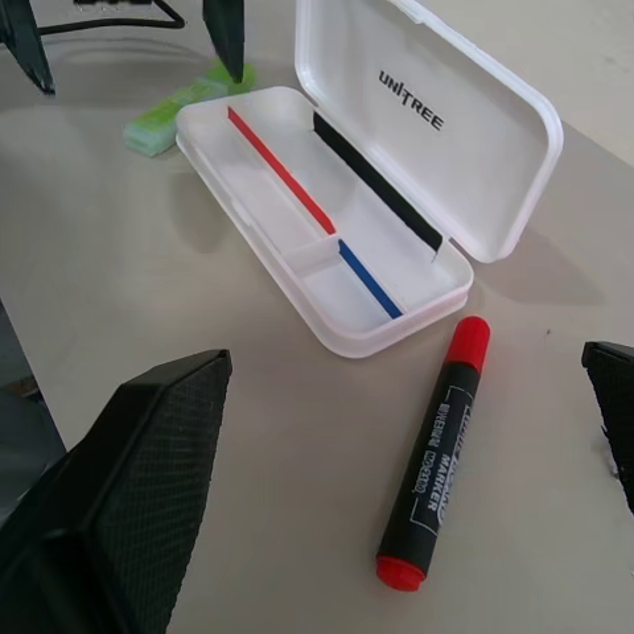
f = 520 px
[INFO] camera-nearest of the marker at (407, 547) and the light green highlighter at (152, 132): The marker
